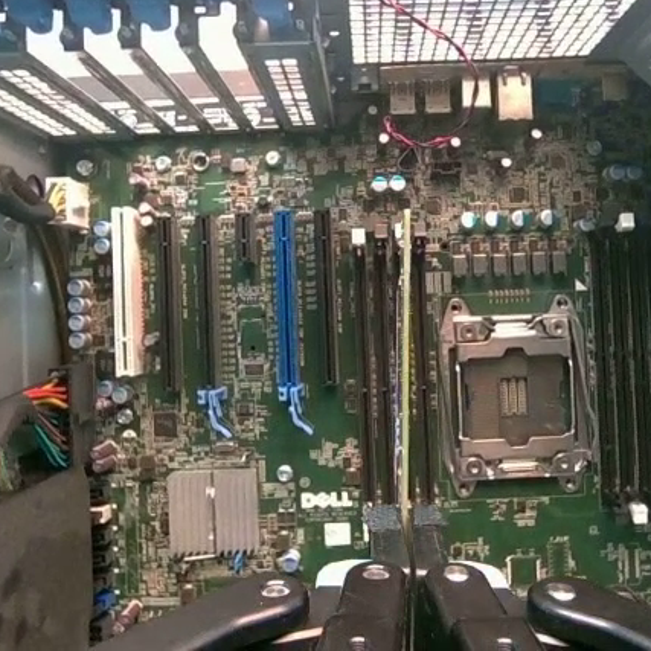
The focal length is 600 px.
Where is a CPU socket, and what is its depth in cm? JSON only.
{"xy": [517, 421], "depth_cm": 31.3}
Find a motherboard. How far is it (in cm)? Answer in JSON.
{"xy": [343, 323], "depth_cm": 31.6}
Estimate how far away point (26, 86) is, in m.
0.240
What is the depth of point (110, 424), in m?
0.313
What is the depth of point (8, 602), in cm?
22.3
